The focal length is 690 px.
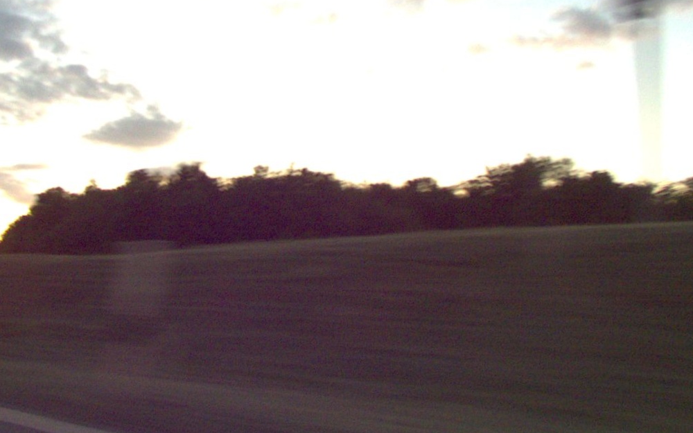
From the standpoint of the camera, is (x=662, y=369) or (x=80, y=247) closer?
(x=662, y=369)

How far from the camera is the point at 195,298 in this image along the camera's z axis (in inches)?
438

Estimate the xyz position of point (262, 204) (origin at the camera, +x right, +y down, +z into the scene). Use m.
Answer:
(-9.15, -1.34, 74.26)

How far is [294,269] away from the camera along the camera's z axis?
1161 cm

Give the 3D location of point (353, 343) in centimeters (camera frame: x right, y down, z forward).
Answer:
(7, 158, 890)

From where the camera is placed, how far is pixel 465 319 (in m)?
9.25

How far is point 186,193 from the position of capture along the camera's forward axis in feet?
252

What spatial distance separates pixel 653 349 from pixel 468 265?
334 cm

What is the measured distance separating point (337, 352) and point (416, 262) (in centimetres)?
287

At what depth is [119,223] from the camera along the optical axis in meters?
73.3

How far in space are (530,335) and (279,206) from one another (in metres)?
68.0

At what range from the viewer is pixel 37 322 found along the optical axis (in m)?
11.2

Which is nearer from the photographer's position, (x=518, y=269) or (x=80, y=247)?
(x=518, y=269)

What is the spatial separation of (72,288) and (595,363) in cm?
905

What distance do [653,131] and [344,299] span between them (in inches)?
652

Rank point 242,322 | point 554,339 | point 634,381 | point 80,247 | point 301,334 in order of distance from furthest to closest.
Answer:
point 80,247, point 242,322, point 301,334, point 554,339, point 634,381

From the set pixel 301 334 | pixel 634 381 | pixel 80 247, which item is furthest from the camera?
pixel 80 247

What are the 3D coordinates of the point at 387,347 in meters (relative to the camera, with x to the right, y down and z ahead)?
(0.48, 1.57, 8.66)

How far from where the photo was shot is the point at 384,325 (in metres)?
9.25

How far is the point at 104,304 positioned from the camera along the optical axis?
11.6m

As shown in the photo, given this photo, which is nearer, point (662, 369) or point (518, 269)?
point (662, 369)

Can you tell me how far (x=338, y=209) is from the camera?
242 ft

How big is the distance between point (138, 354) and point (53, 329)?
226 cm
